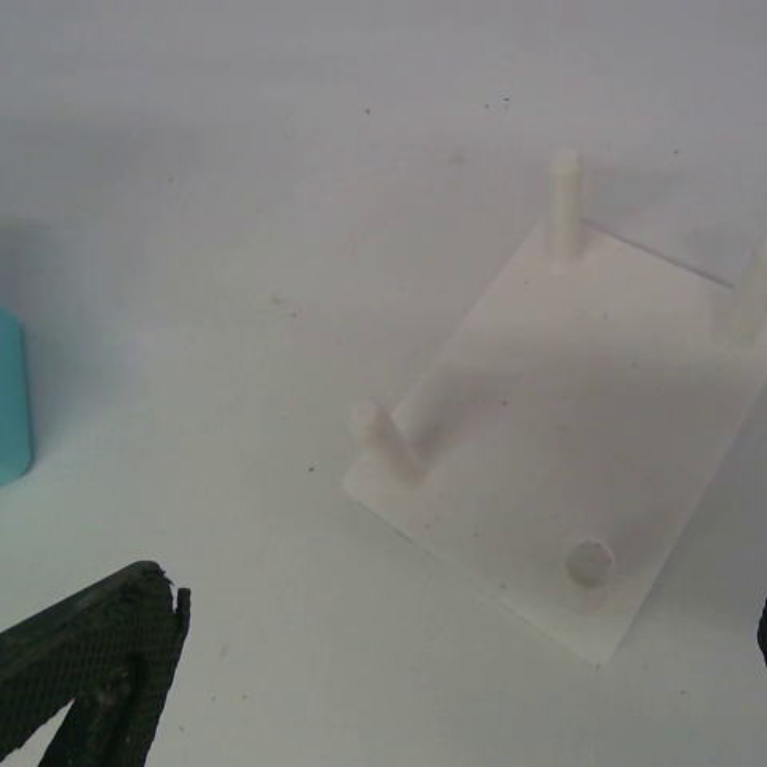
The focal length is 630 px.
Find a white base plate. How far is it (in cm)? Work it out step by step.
Position in the image: (579, 411)
Opposite edges: (441, 350), (700, 496)
Size in pixels = sqrt((700 - 441)**2 + (496 - 350)**2) = 297 px
True size ~ 12.4 cm
Depth = focal length * true size / size in pixels = 630 * 12.4 / 297 = 26.3 cm
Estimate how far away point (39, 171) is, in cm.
37.6
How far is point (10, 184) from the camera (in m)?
0.37
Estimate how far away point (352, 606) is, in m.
0.24
